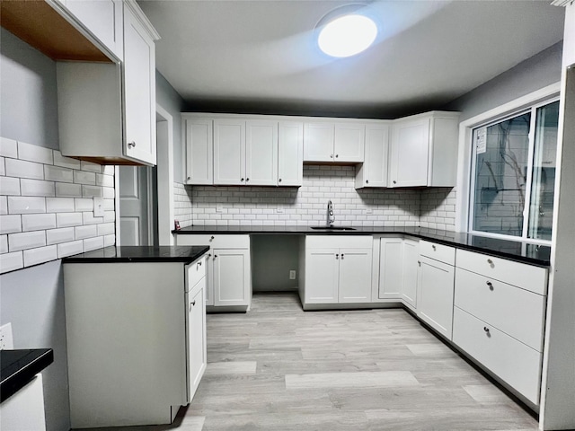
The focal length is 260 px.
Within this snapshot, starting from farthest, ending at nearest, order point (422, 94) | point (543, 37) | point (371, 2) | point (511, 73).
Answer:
point (422, 94) > point (511, 73) > point (543, 37) > point (371, 2)

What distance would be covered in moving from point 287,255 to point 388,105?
7.40ft

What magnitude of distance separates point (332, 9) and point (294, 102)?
152 cm

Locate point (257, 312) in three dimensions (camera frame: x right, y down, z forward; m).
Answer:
(-0.33, 1.05, 2.84)

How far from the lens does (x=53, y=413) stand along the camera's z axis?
4.14ft

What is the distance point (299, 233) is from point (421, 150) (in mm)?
1673

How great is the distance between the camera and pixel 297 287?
3479mm

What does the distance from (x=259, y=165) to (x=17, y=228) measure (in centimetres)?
221

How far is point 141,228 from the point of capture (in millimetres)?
2607

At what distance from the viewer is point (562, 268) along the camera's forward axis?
1.36 metres

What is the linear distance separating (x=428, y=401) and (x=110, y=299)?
1.92m

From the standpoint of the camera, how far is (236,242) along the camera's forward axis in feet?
9.11

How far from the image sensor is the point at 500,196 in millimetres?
2529

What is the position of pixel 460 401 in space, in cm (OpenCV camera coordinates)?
(105, 114, 158)

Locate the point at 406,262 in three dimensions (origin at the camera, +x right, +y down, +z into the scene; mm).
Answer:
(1300, 515, 2838)

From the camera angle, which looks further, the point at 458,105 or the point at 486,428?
the point at 458,105

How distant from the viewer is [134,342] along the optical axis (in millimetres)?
1374

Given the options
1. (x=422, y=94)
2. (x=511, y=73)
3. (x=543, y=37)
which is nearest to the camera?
(x=543, y=37)

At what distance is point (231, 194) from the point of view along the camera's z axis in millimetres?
3311

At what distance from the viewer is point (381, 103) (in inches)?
122

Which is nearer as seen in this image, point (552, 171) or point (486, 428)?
point (486, 428)

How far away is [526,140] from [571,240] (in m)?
1.32

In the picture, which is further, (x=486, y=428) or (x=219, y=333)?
(x=219, y=333)
